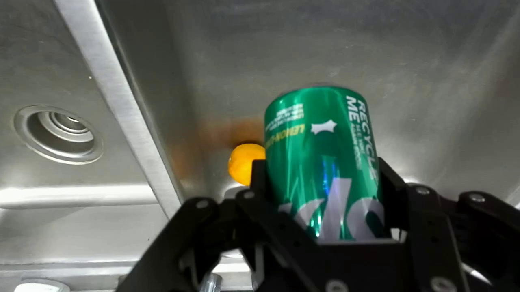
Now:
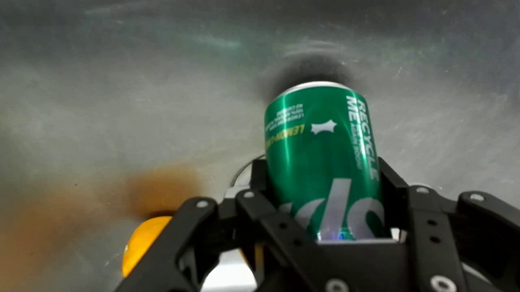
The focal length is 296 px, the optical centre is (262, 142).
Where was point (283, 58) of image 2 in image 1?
[316, 46]
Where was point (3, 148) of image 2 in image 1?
[189, 96]
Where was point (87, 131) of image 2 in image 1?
[219, 89]
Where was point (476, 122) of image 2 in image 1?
[424, 75]
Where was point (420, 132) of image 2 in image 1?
[393, 83]
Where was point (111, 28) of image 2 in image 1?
[240, 38]
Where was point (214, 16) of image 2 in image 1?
[285, 29]
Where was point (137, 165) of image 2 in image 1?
[239, 109]
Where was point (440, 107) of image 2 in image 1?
[401, 67]
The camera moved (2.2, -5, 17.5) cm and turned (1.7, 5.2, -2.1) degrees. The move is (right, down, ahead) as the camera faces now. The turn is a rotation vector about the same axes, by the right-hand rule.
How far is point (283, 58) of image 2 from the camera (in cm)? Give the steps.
Same point in image 1: (316, 46)
Lens distortion: small
Corrected for the turn = (316, 46) rotated by (-1.7, -5.2, 2.1) degrees = (291, 58)
Shift in x = 291 - 283 = 8 px, too small to triangulate
Estimated depth ≈ 15.5 cm
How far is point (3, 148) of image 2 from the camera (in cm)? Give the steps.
Same point in image 1: (189, 96)
Lens distortion: small
Corrected for the turn = (189, 96) rotated by (-1.7, -5.2, 2.1) degrees = (162, 101)
Shift in x = 162 - 3 = 159 px
Pixels from centre = 162 - 262 = -100 px
Depth = (focal length × move right - pixels from centre × move ahead) / shift = (296 × 2.2 - (-100) × 17.5) / 159 = (651.2 - (-1750)) / 159 = 2401.2 / 159 = 15.1 cm
